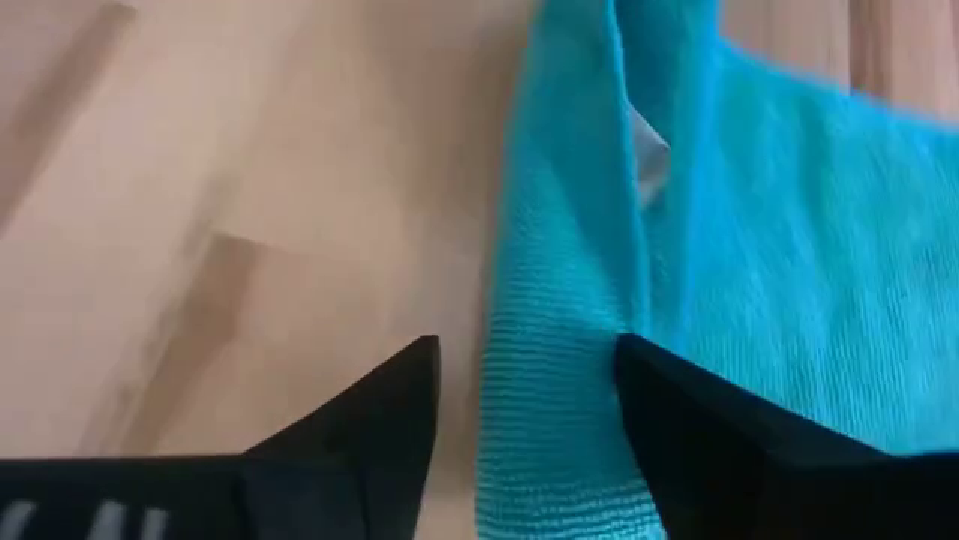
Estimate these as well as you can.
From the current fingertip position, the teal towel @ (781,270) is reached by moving 0.071 m to the right, 0.010 m up and 0.029 m forward.
